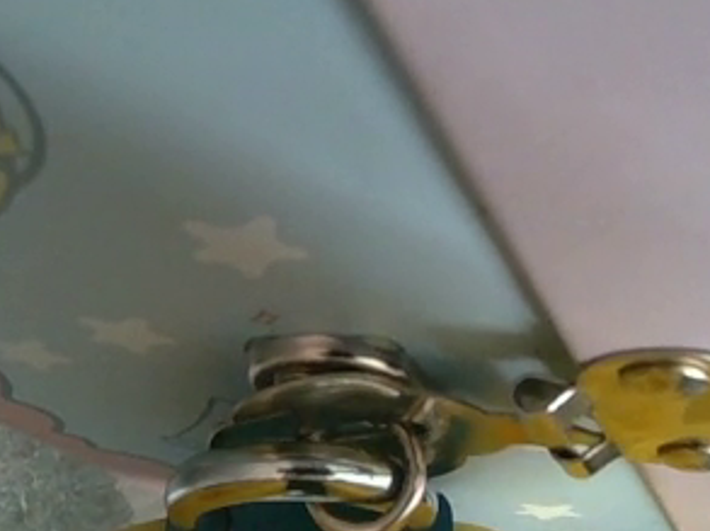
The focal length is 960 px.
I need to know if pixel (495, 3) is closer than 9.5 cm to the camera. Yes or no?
yes
